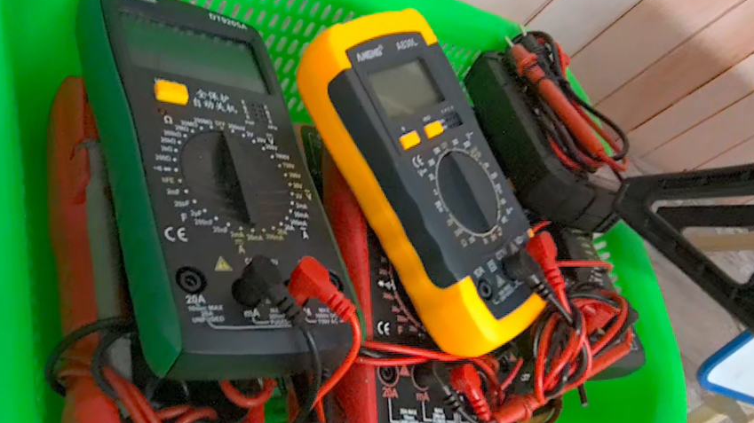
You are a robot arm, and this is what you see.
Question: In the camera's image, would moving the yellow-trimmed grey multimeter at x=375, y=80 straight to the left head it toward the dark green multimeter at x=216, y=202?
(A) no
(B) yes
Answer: (B)

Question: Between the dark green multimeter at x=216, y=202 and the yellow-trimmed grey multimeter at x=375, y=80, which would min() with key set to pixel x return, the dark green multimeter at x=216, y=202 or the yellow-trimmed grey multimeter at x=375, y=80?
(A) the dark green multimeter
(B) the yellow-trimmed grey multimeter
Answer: (A)

